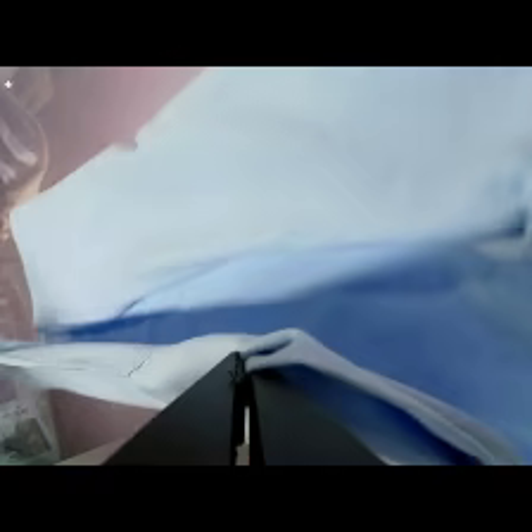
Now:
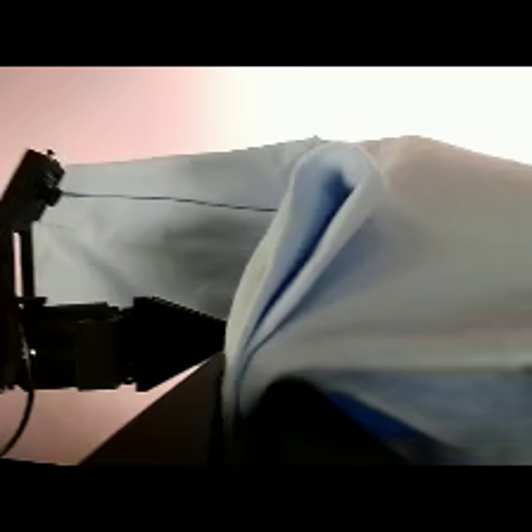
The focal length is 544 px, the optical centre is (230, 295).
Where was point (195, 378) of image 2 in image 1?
on the gripper
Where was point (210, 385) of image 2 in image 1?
on the gripper
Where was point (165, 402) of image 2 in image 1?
on the gripper
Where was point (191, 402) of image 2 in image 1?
on the gripper
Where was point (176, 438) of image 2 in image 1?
on the gripper
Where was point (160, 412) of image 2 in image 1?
on the gripper
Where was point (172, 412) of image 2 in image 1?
on the gripper
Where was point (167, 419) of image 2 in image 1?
on the gripper
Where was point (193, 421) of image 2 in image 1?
on the gripper
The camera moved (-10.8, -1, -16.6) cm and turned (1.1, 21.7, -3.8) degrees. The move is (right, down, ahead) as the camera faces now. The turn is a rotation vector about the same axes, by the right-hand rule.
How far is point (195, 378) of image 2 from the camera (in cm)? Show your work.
Same point in image 1: it moves with the camera, so can't triangulate
Depth by eye ≈ 14.2 cm
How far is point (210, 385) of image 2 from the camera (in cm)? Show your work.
Same point in image 1: it moves with the camera, so can't triangulate
Depth by eye ≈ 13.8 cm
